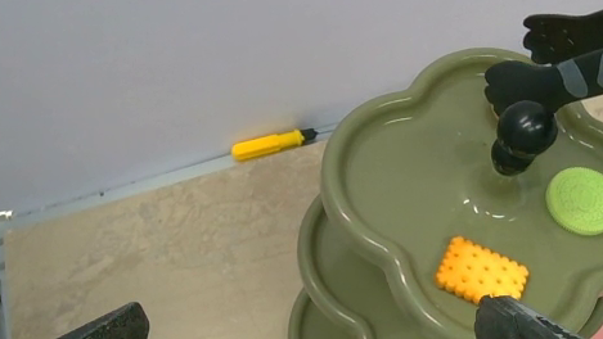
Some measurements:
For a viewer looking at a mirror reflection of this photo, which item sits on the left-hand side, the orange biscuit or the green round pastry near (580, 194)?
the green round pastry
Hauling the orange biscuit over to the green round pastry, which side of the orange biscuit is the trailing side, left or right?
left
If the robot must leave behind whichever item appears nearer the bottom of the photo, which of the orange biscuit or the green round pastry does it take?
the green round pastry
If a loop walks image rows from top to bottom, which of the green round pastry or the orange biscuit does it hit last?
the orange biscuit
